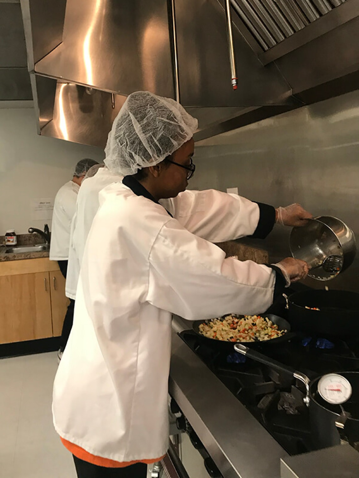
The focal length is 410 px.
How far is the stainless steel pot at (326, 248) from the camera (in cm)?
123.6
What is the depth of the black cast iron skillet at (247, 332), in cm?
108.0
